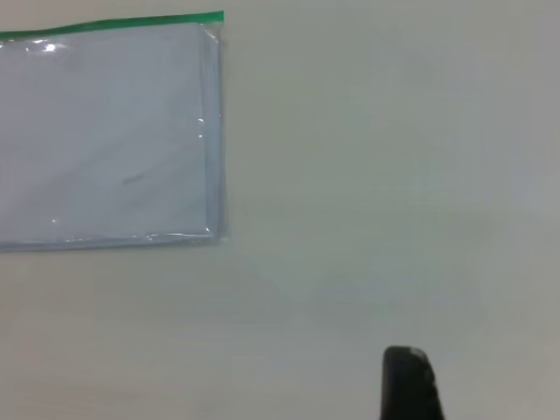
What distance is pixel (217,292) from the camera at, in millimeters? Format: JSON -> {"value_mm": 501}
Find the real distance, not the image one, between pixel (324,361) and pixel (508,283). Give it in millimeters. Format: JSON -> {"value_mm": 159}
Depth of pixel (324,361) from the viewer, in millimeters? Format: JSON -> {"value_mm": 476}
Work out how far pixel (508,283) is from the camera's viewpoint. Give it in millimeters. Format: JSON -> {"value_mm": 511}
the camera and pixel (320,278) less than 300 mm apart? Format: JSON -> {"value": false}
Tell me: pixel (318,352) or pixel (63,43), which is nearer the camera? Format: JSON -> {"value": "pixel (318,352)"}
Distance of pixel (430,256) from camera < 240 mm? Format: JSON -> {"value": false}
